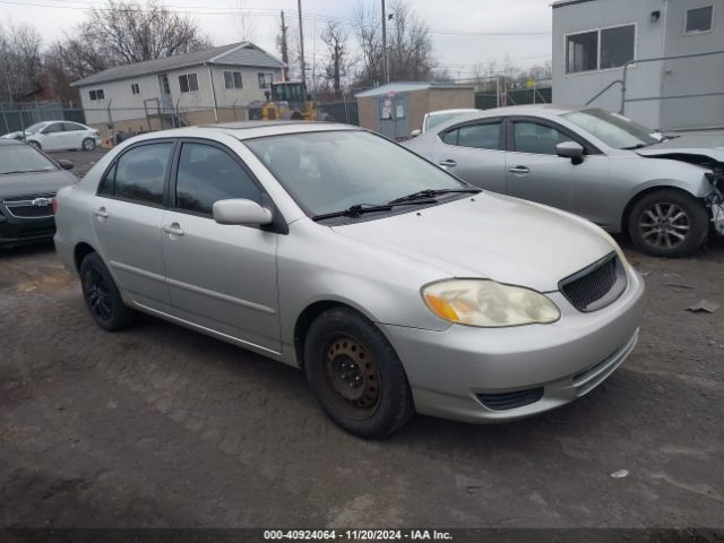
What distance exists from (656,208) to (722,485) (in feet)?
12.7

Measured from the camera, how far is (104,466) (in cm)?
312

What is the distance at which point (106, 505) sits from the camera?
9.23 feet

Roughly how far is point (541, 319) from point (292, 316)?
1.31 m

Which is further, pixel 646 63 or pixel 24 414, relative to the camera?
pixel 646 63

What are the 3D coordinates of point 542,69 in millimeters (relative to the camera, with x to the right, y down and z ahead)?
(17161, -19205, 57938)

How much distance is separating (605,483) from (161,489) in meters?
2.06

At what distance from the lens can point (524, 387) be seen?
274 cm

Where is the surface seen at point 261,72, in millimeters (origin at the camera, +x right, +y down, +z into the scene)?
(-7380, -14635, 44906)

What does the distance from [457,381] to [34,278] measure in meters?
5.99

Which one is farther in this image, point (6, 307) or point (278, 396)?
point (6, 307)

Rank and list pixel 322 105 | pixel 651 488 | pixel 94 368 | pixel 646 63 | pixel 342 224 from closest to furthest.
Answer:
1. pixel 651 488
2. pixel 342 224
3. pixel 94 368
4. pixel 646 63
5. pixel 322 105

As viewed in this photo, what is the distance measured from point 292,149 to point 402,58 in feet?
172

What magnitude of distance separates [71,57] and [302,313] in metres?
64.2

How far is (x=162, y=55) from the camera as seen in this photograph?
5797 cm

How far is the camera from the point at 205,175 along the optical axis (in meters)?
3.97

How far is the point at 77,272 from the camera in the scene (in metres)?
5.29

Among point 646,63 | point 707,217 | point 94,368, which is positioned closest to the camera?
point 94,368

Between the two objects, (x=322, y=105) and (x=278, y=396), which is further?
(x=322, y=105)

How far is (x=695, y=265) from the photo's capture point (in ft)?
19.0

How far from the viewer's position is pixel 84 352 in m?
4.67

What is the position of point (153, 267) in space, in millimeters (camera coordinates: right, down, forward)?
(-1457, -28, 4254)

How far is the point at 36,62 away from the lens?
5903 centimetres
